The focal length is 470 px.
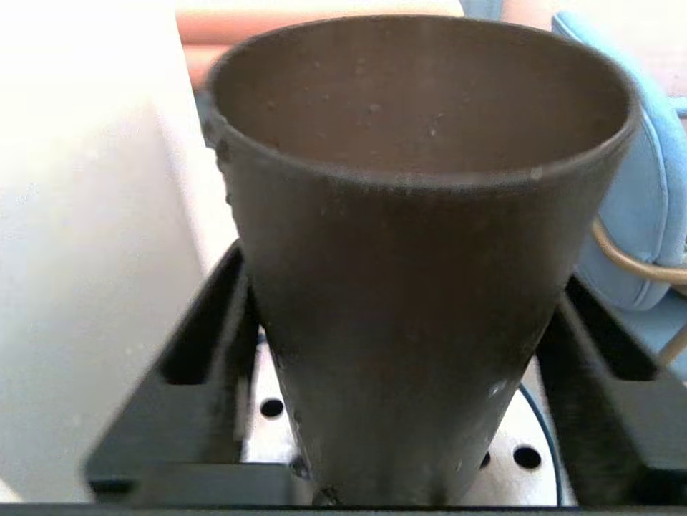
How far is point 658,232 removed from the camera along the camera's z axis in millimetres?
520

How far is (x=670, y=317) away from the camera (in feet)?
2.027

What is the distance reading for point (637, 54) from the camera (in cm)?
90.9

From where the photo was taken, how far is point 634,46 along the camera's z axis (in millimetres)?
896

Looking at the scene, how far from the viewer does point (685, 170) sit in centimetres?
47.8

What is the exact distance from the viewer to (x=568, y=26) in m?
0.653

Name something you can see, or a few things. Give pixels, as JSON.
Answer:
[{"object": "cup", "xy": [419, 287]}]

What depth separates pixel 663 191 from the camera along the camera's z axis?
490 millimetres

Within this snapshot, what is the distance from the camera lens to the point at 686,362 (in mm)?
639

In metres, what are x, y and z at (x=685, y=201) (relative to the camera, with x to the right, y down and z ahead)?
(0.365, -0.061, 0.491)
